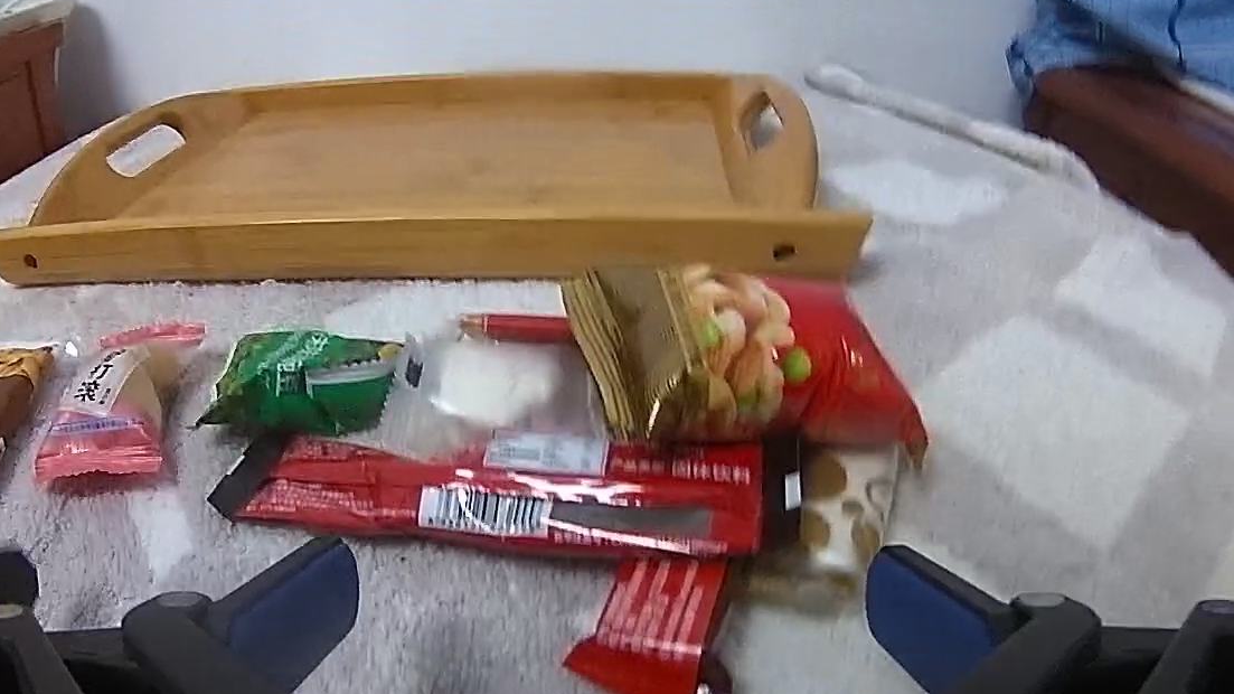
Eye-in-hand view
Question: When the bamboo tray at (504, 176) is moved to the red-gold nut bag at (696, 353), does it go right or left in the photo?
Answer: right

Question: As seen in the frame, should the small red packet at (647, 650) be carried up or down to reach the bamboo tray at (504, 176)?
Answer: up

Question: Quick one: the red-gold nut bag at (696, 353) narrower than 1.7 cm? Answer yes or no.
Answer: No.

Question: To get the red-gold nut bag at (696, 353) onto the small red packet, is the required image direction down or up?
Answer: down

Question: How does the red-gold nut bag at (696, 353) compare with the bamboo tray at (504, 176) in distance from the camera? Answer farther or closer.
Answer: closer

